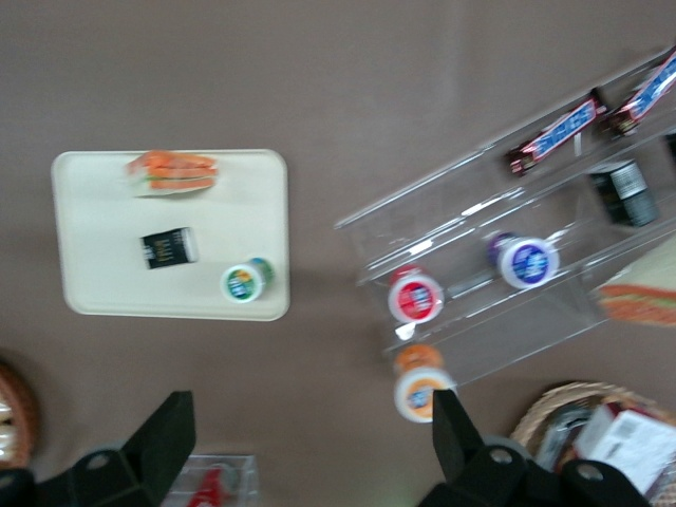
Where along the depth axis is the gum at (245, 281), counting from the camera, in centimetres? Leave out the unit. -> 56.5
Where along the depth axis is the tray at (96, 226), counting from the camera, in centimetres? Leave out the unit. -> 66.1
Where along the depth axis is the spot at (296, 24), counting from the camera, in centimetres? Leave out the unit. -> 58.6
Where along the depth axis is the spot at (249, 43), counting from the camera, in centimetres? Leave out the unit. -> 59.6
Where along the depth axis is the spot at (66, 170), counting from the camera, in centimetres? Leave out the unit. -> 65.2
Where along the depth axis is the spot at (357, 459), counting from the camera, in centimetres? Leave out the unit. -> 67.9
